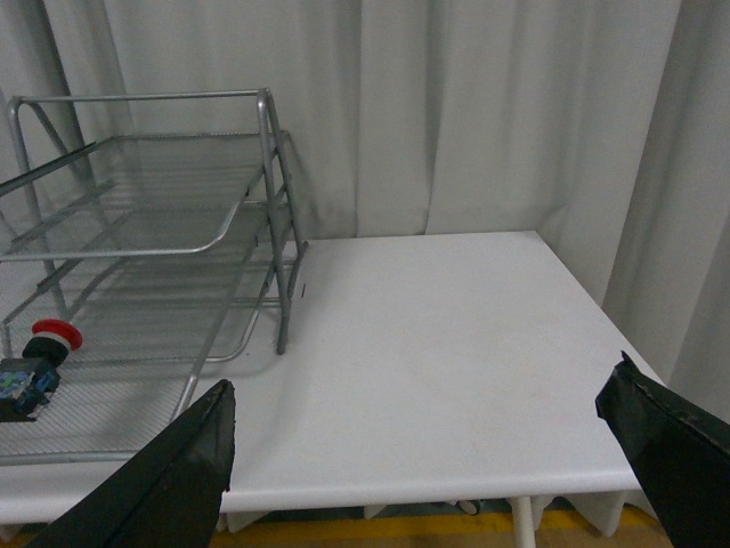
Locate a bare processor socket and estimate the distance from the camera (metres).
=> no bare processor socket in view
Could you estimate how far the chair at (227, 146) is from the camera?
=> no chair in view
